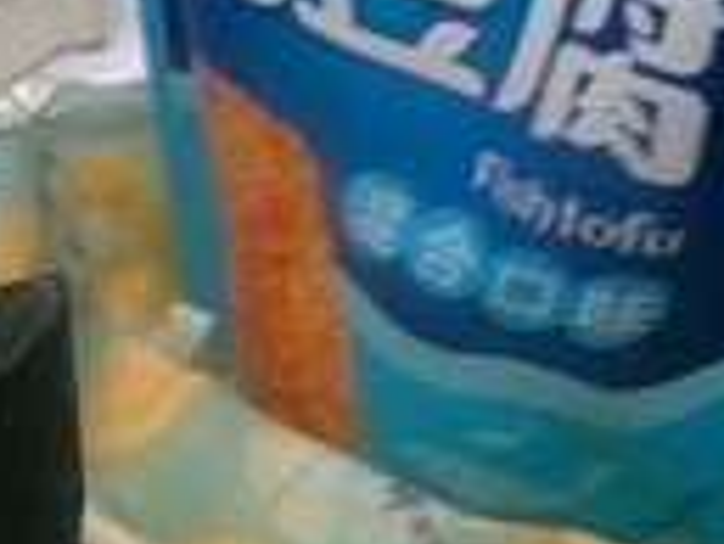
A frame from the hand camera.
Quick one: depth of the spot at 709,485?
About 22.1 cm

Looking at this photo, what's the depth of the spot at 159,182?
About 29.5 cm

What's the range from the camera to the spot at 502,215?
About 19.1 cm

Measure the spot at 159,182 to the spot at 350,249, straight line.
About 9.3 cm

Which one is closer to the lens, the spot at 350,249 or the spot at 715,238, in this image?
The spot at 715,238

distance from camera to the spot at 687,36?
About 15.9 cm

